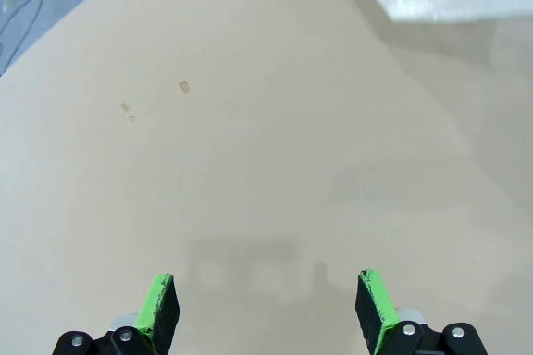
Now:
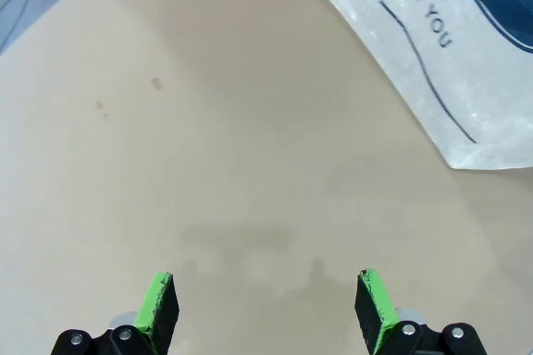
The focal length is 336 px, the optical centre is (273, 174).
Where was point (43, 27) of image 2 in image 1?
[66, 29]
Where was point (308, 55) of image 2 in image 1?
[337, 61]
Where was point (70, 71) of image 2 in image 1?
[95, 73]
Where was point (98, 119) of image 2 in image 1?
[124, 122]
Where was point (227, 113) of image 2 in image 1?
[257, 117]
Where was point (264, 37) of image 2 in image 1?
[293, 43]
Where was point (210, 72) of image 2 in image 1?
[240, 77]
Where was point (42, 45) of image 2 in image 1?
[65, 47]
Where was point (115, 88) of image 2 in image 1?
[142, 91]
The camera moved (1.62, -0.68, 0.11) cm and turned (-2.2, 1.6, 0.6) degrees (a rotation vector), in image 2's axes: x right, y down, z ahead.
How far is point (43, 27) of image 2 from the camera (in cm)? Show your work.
Same point in image 1: (66, 29)
Lens distortion: too large to triangulate
Estimated depth ≈ 29.5 cm
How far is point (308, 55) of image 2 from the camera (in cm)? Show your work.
Same point in image 1: (337, 61)
Lens distortion: too large to triangulate
Estimated depth ≈ 26.1 cm
